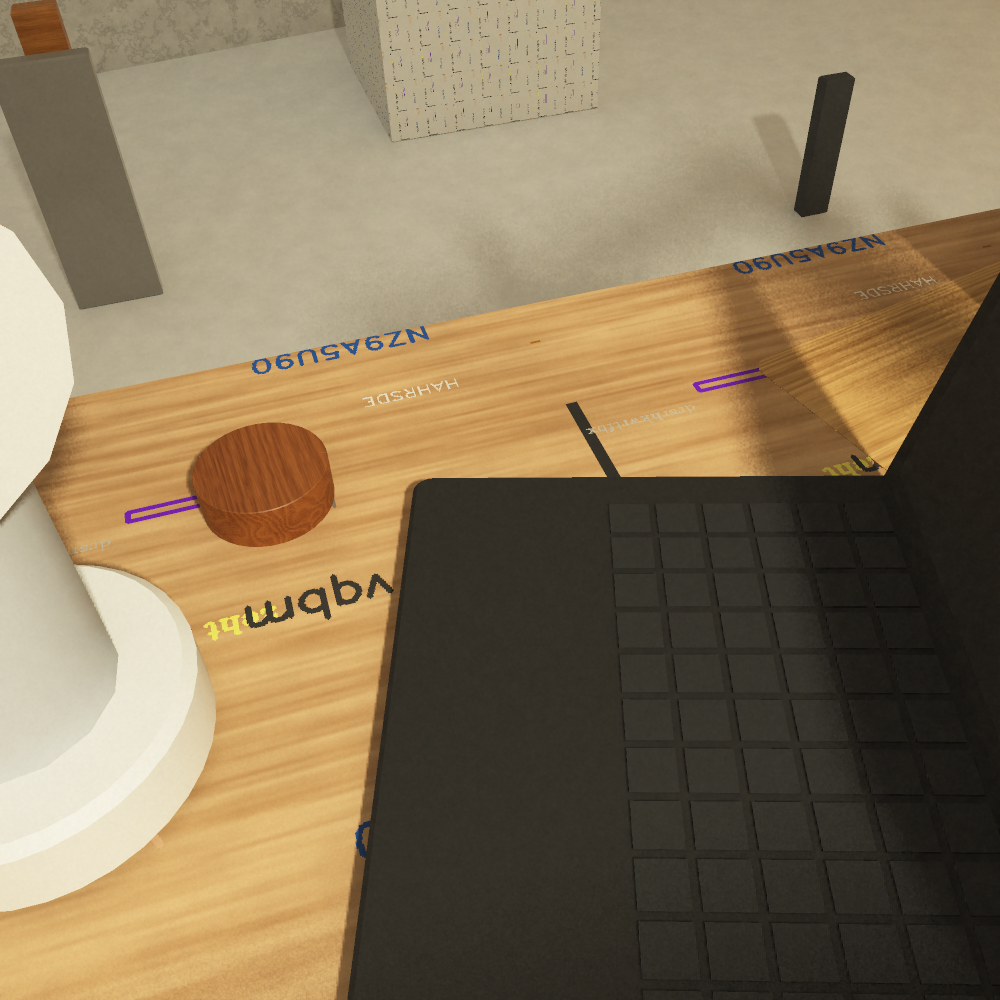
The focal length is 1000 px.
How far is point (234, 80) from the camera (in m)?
2.785
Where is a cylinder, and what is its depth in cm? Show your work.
Pixel: (264, 484)
Edge pixels: (200, 506), (329, 463)
Size in the image = sqrt((329 - 200)**2 + (506 - 463)**2) = 136 px
Real size ~ 5.5 cm
Distance from the camera = focal length * real size / size in the image = 1000 * 5.5 / 136 = 40.4 cm
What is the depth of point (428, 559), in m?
0.394
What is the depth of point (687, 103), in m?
2.576
